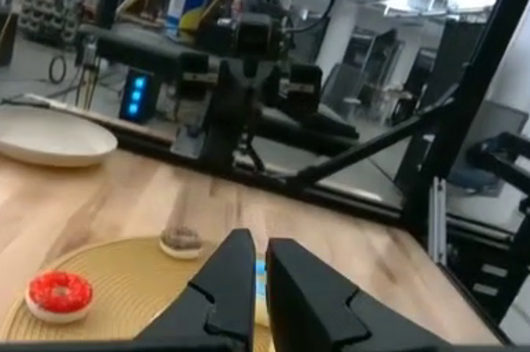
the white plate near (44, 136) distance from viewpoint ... 65.4 cm.
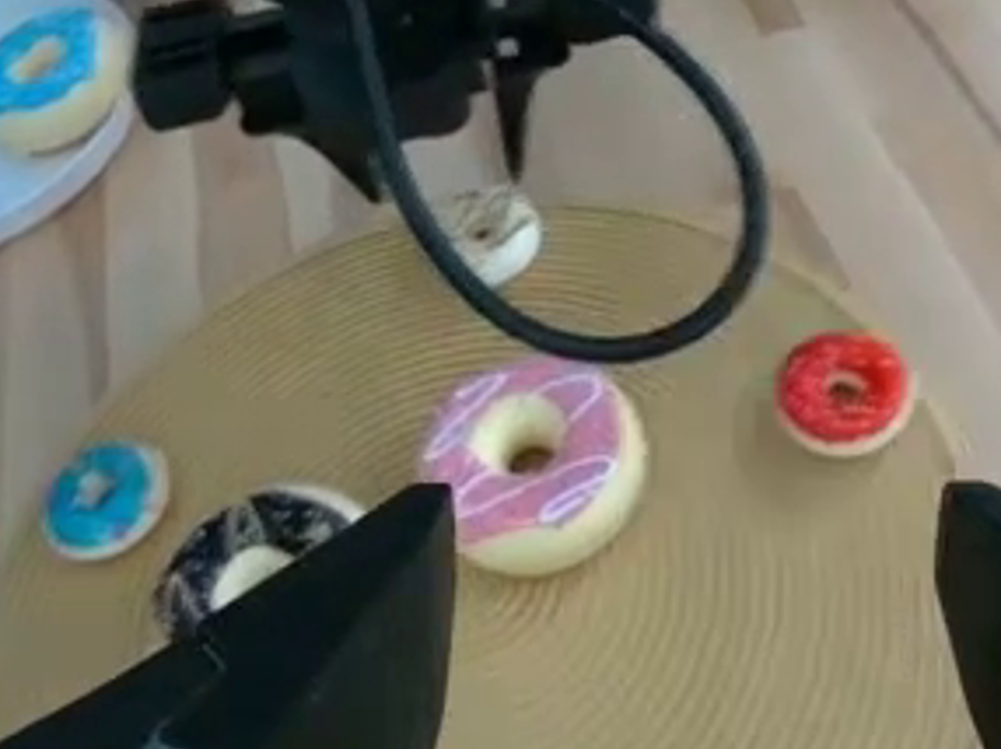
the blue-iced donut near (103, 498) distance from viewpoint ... 42.7 cm.
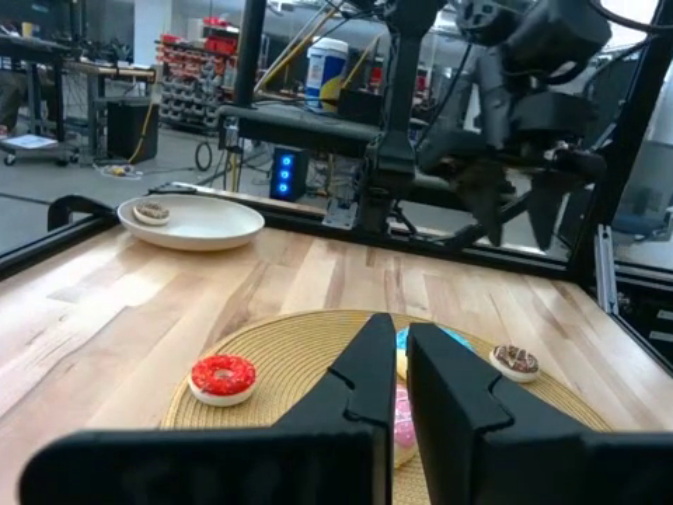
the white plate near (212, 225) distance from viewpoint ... 66.0 cm.
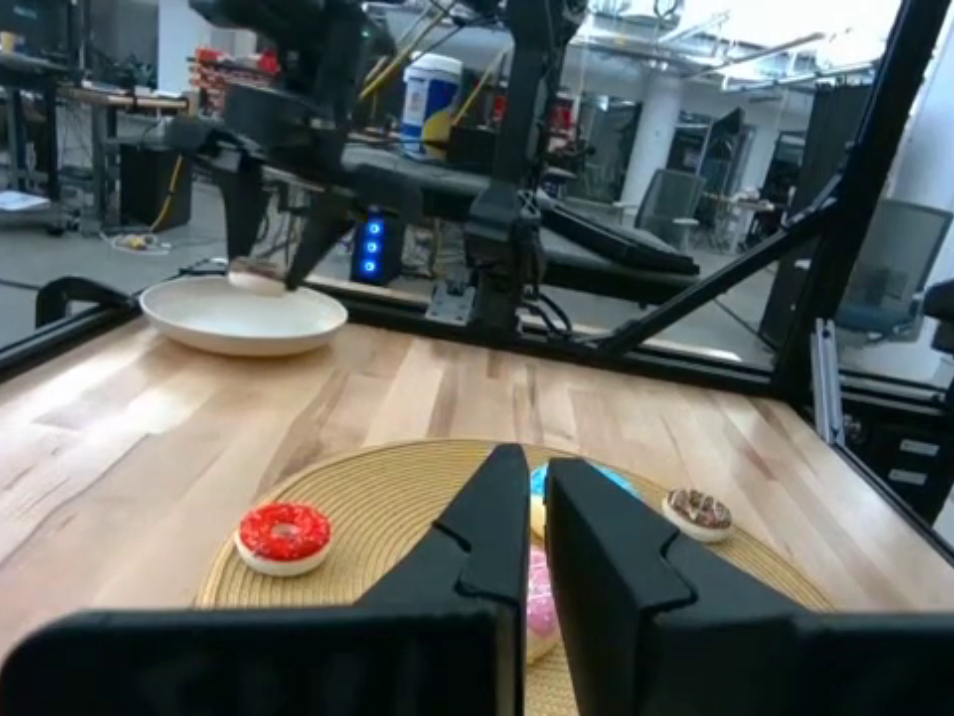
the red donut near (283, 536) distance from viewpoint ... 33.1 cm.
